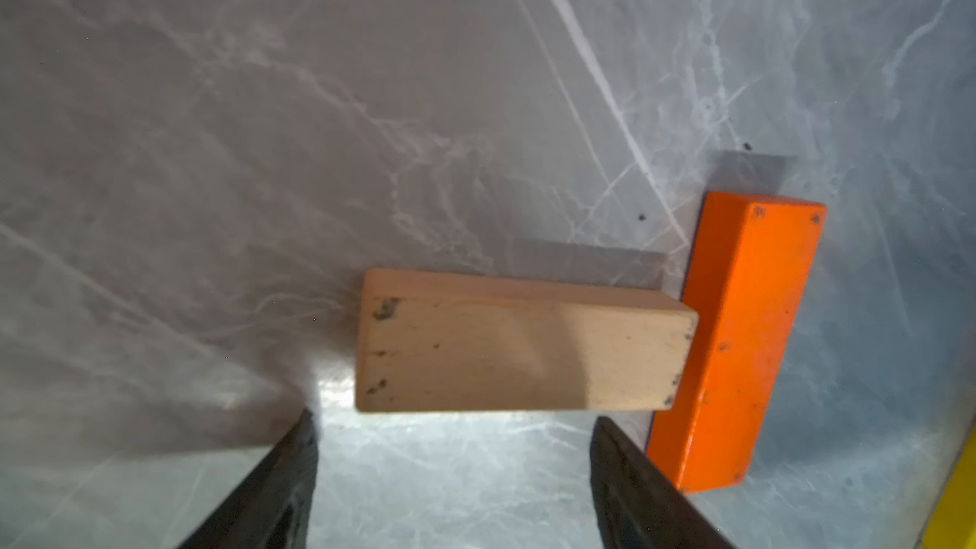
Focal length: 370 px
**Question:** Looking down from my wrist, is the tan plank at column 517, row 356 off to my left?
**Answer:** no

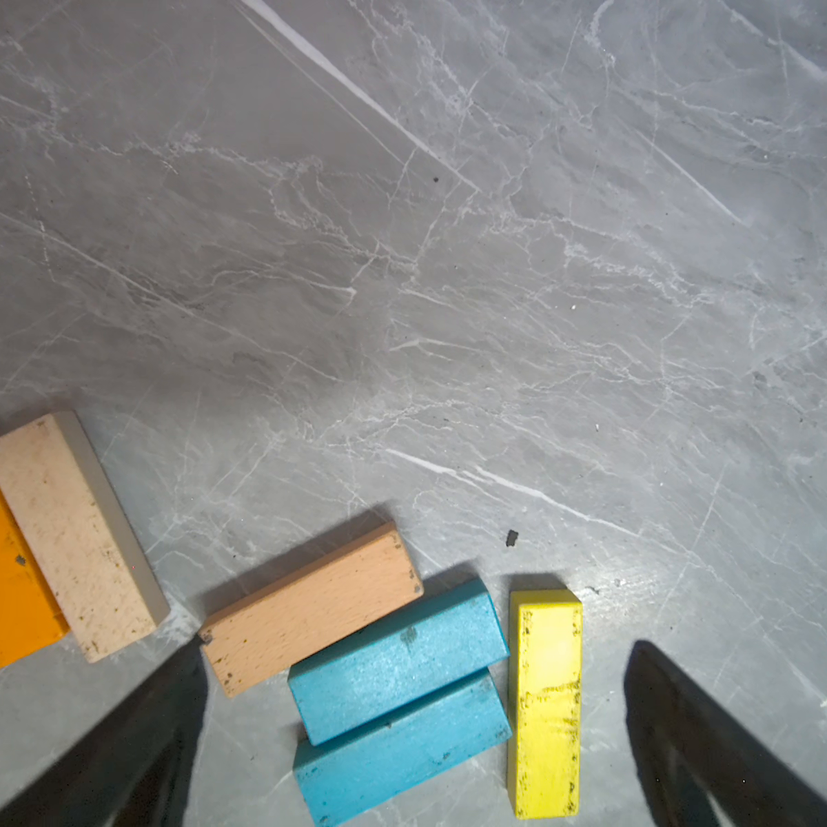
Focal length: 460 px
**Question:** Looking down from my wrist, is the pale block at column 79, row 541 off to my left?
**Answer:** yes

